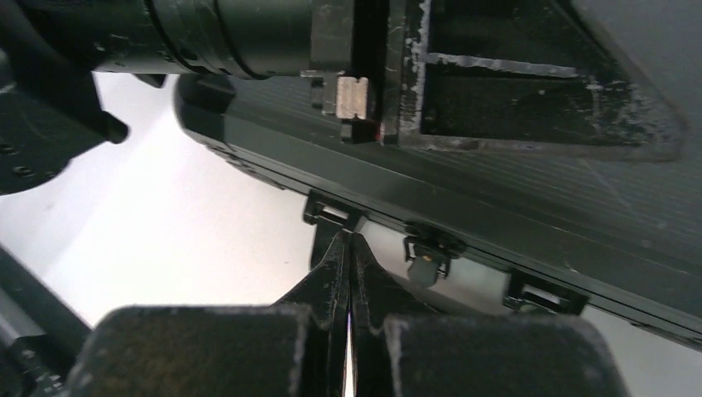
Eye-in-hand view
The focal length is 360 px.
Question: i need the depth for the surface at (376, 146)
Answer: Its depth is about 15.6 centimeters.

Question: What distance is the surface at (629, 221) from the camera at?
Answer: About 13.0 centimeters from the camera.

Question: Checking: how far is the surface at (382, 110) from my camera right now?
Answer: Close to 9.9 centimeters.

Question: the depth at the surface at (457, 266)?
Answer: That's 22.8 centimeters.

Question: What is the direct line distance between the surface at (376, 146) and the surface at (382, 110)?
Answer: Straight line: 5.7 centimeters.

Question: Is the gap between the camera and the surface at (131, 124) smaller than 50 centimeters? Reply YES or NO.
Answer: YES.

